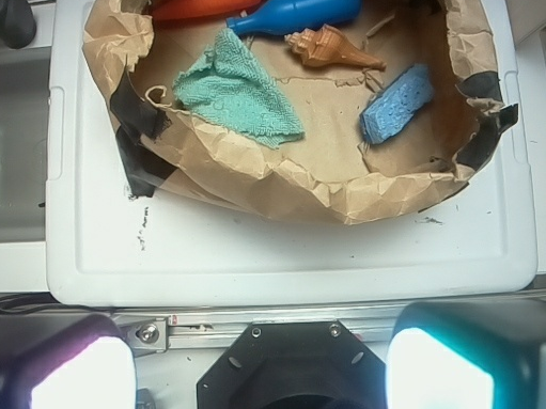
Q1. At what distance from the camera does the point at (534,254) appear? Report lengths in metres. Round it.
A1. 0.32 metres

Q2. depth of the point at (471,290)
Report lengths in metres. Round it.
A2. 0.31 metres

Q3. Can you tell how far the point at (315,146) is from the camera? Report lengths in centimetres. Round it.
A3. 31 centimetres

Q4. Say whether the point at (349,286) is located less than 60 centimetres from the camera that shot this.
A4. Yes

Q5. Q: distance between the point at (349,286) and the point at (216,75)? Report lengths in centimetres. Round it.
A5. 21 centimetres

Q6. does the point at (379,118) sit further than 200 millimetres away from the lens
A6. Yes

